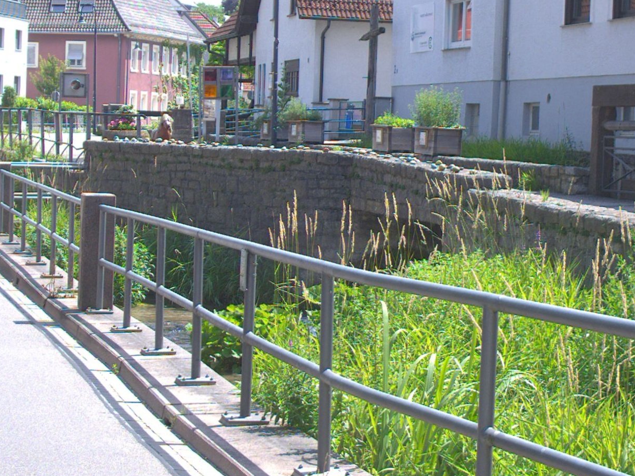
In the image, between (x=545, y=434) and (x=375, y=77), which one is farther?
(x=375, y=77)

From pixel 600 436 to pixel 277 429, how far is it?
8.92ft

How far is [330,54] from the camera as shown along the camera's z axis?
5446 centimetres

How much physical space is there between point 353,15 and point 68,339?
128 feet

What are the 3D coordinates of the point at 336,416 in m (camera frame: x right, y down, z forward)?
(0.10, 0.96, 9.74)

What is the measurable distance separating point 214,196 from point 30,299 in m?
6.83

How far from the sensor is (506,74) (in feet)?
132

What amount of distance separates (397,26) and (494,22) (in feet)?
45.2

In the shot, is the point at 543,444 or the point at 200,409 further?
the point at 200,409

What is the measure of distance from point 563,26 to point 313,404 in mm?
29032

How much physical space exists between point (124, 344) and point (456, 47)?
3062 cm

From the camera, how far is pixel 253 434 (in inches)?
389

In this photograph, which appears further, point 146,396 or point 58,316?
point 58,316

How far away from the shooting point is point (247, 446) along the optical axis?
953 cm

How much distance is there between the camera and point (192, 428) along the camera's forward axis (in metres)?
10.1

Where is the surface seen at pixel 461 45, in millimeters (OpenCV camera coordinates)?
(3505, -4653, 43724)

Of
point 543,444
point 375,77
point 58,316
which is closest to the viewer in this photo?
point 543,444

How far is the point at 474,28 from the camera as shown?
43.8 metres

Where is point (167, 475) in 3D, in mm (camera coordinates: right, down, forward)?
(-738, 1162, 8823)

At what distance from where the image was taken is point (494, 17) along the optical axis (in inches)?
1622

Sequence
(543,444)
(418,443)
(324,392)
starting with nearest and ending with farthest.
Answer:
1. (543,444)
2. (418,443)
3. (324,392)

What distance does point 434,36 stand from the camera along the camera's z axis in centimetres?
4575

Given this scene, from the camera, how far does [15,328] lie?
1628 cm
